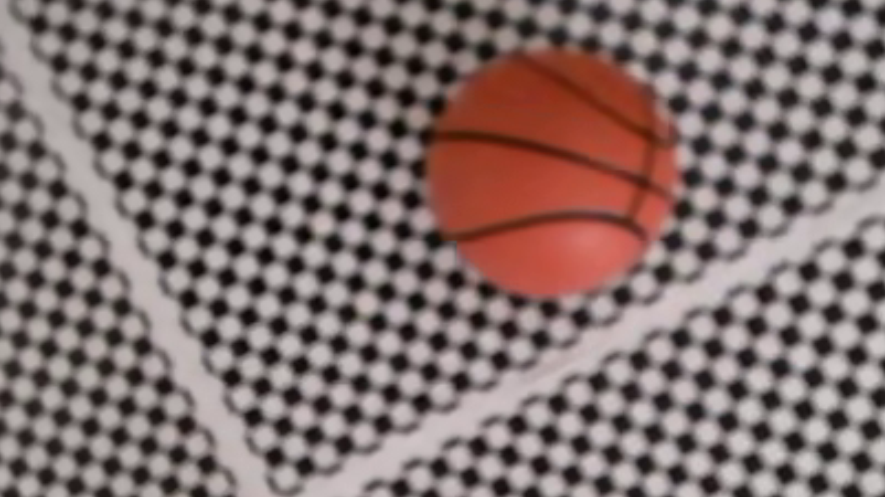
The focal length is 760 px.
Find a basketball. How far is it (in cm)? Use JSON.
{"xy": [548, 171], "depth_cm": 16.9}
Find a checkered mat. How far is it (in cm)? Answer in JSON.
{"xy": [811, 429], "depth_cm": 22.9}
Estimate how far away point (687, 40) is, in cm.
22.6
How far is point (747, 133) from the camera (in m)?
0.225
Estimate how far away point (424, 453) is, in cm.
23.6
